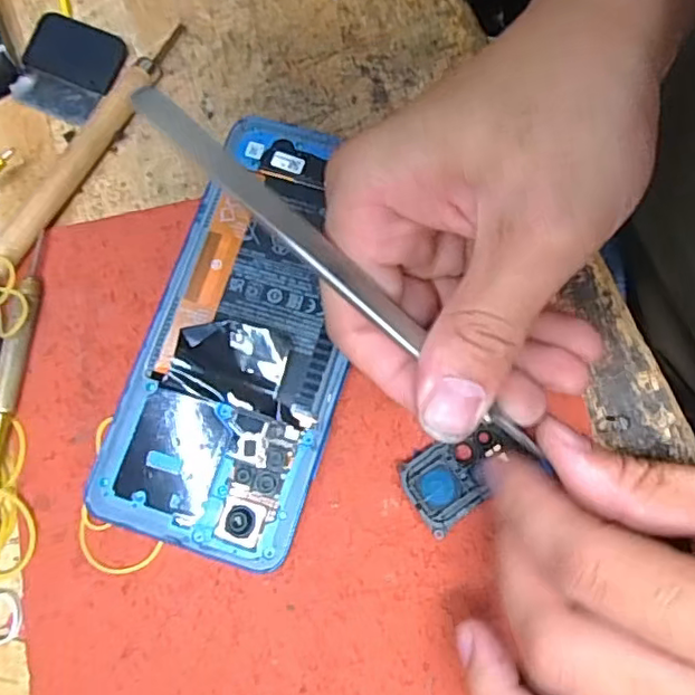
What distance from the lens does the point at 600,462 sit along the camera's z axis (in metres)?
0.188

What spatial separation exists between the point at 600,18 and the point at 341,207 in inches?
3.18

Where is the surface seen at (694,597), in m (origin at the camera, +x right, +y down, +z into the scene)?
(0.080, 0.057, 0.150)

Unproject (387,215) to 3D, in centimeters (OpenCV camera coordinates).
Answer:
(1.1, -3.5, 17.1)

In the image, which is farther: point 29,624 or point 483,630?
point 29,624

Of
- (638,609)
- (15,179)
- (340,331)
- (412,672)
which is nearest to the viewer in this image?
(638,609)

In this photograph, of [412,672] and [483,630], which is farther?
[412,672]

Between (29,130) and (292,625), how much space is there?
0.721ft

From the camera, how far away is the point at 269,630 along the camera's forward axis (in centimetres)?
21.8

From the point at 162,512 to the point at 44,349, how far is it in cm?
7.7

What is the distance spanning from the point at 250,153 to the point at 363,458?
0.402ft

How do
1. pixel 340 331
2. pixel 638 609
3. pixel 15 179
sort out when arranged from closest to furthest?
pixel 638 609 < pixel 340 331 < pixel 15 179

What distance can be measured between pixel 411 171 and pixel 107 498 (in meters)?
0.147

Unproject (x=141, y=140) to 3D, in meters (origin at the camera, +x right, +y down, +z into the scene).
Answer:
(-0.084, -0.085, 0.266)

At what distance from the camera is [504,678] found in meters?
0.182

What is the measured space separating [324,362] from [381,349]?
0.049m

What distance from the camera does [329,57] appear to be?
270 millimetres

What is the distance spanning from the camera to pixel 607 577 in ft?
0.518

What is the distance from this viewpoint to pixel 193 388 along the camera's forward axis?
0.228 metres

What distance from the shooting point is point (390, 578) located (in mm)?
220

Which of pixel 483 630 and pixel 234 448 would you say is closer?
pixel 483 630

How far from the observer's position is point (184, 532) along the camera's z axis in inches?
8.60

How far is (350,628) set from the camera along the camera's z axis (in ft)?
0.711
